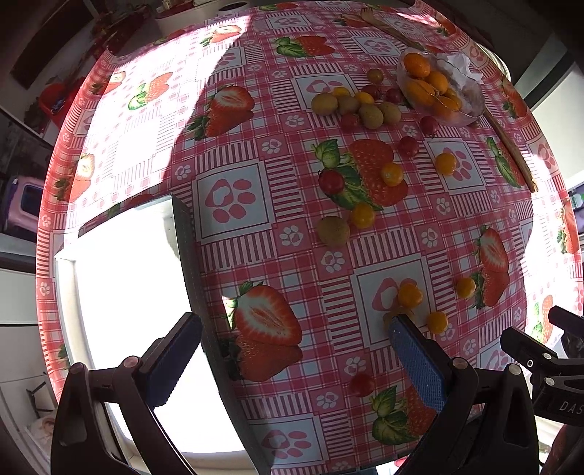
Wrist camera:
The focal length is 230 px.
Picture a shutter sliding down over the image from the top. Which gets covered first: the red cherry tomato near x=331, y=182 or the yellow tomato near x=410, y=296?
The red cherry tomato.
Would the yellow tomato near x=410, y=296 survive a crop that discards the right half of the image?
No.
Once the photo is flipped top to bottom, which side of the frame holds the yellow tomato near x=410, y=296, left or right?
Right.
